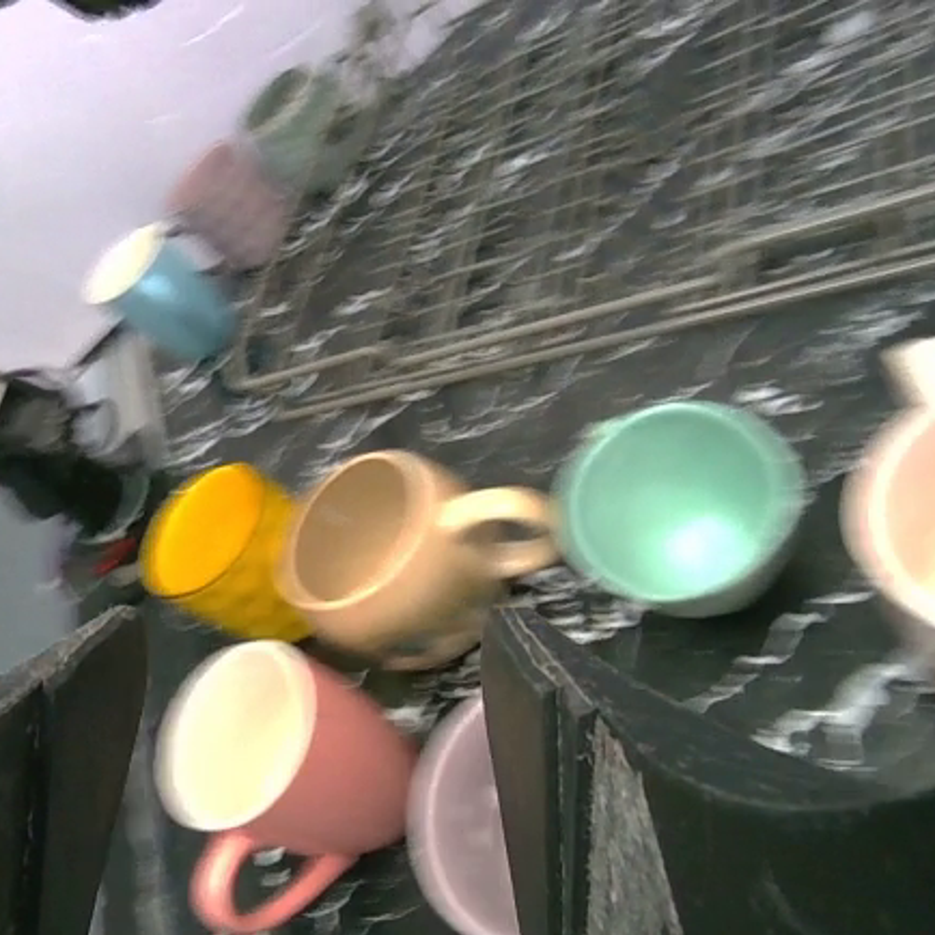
Would a gripper moving from the grey-green mug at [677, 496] to the blue cup need to go rightward in the frame?
no
If someone wrongly assumed the blue cup and the grey-green mug were equally far from the camera, would they underestimate or overestimate how big the grey-green mug is compared with the blue cup?
overestimate
A sideways reach starts at the blue cup and ends at the grey-green mug. Which image direction is that, right or left?
right
Suppose a depth-based mist overlay is applied to the picture. Which of the grey-green mug or the blue cup would be hidden more by the mist?
the blue cup
If your eyes travel down the frame, which of the blue cup or the grey-green mug is the final one they meet?
the grey-green mug
